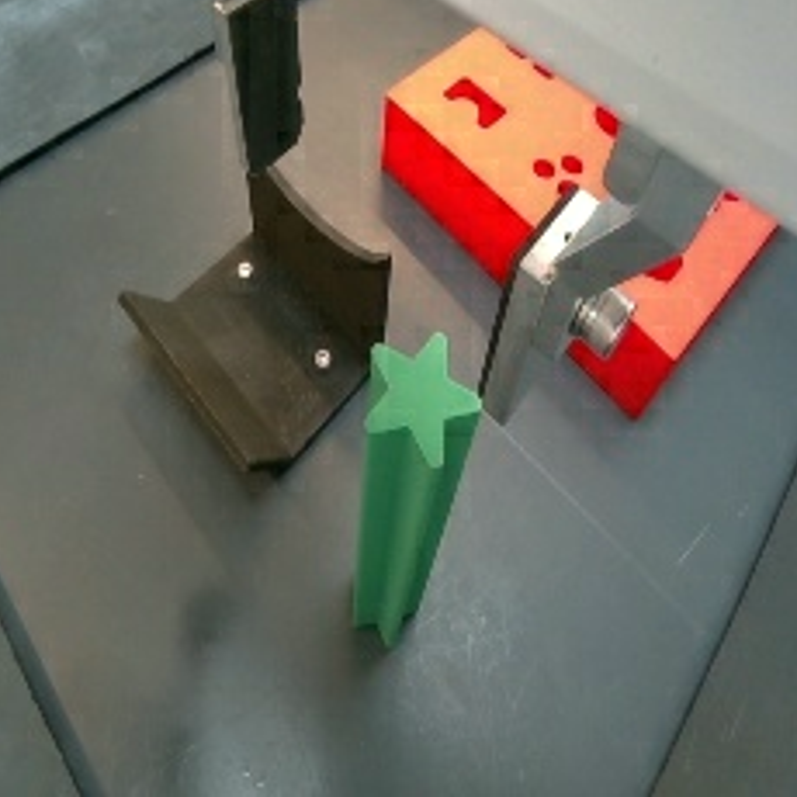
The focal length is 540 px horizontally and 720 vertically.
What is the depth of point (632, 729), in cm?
25.5
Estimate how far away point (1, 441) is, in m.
0.315
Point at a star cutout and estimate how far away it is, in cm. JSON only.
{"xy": [417, 396], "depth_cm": 15.7}
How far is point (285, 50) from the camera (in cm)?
15.8
